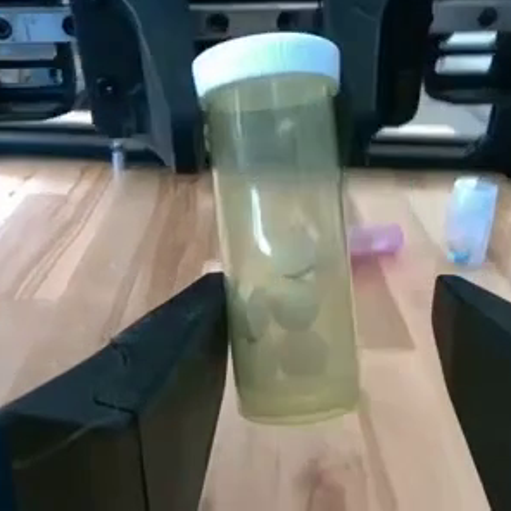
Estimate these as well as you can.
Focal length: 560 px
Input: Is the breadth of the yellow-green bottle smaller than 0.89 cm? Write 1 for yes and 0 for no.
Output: 0
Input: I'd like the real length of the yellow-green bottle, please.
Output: about 6.6 cm
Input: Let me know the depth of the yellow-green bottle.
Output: about 9.5 cm
